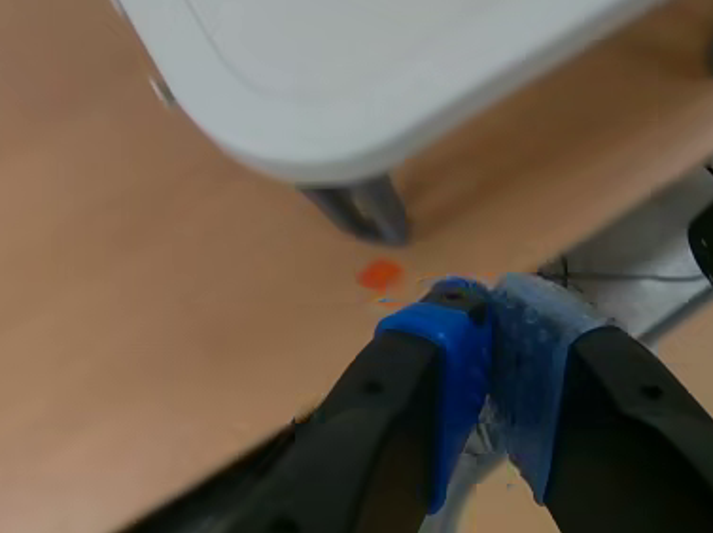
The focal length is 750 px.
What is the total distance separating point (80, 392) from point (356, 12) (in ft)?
1.145

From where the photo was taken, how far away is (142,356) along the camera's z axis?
50.1 centimetres

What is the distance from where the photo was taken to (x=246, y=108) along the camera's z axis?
10.43 inches

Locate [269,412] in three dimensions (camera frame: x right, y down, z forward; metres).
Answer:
(-0.055, 0.094, 0.478)

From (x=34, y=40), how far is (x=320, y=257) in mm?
269

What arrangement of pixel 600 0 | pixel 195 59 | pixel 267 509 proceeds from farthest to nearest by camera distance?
1. pixel 195 59
2. pixel 600 0
3. pixel 267 509

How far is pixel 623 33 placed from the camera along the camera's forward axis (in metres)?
0.468

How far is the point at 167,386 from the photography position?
1.623 feet

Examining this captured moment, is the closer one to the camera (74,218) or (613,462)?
(613,462)

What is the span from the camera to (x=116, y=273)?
515 mm

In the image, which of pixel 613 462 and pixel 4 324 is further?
pixel 4 324

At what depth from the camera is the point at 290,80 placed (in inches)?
10.41

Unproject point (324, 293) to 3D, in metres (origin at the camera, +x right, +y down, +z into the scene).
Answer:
(-0.020, 0.018, 0.482)

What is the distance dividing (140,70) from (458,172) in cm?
23.7

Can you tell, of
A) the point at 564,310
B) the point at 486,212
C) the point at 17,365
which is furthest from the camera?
the point at 17,365

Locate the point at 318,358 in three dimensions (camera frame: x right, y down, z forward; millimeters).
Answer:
(-23, 59, 476)

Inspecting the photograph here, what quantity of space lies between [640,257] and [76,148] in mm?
775

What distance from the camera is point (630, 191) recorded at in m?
0.452

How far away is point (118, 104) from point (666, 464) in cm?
51.6

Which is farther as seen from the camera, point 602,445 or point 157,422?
point 157,422

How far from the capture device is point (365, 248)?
48.0 centimetres

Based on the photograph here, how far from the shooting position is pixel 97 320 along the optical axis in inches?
20.16
